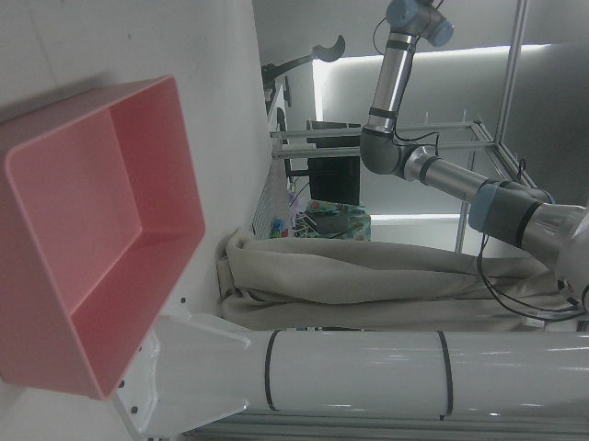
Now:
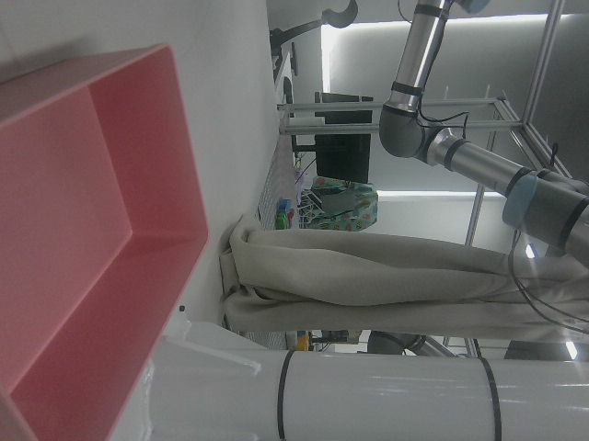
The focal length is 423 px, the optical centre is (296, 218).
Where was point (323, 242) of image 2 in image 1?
[310, 248]
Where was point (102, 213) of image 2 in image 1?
[119, 210]
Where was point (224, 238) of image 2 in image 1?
[220, 246]
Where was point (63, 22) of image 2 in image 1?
[91, 60]
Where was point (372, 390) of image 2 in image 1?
[344, 357]
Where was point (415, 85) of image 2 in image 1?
[390, 110]
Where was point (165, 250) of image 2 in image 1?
[169, 242]
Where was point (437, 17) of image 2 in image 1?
[405, 51]
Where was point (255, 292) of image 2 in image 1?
[248, 294]
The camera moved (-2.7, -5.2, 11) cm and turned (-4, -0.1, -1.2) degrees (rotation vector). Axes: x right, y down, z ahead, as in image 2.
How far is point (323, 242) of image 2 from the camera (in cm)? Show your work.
Match in image 1: (310, 248)
Lens distortion: small
Corrected for the turn = (310, 248) rotated by (4, 0.1, 1.2) degrees = (310, 219)
Disparity in y = 219 - 242 = -23 px
Pixels from centre = 219 - 218 = 1 px
Depth = (focal length × move down - pixels from centre × move ahead) / disparity = (423 × (-5.2) - 1 × 11) / (-23) = (-2199.6 - 11) / (-23) = -2210.6 / (-23) = 96.1 cm
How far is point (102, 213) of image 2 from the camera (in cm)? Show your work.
Match in image 1: (119, 210)
Lens distortion: small
Corrected for the turn = (119, 210) rotated by (4, 0.1, 1.2) degrees = (120, 177)
Disparity in y = 177 - 213 = -36 px
Pixels from centre = 177 - 218 = -41 px
Depth = (focal length × move down - pixels from centre × move ahead) / disparity = (423 × (-5.2) - (-41) × 11) / (-36) = (-2199.6 - (-451)) / (-36) = -1748.6 / (-36) = 48.6 cm
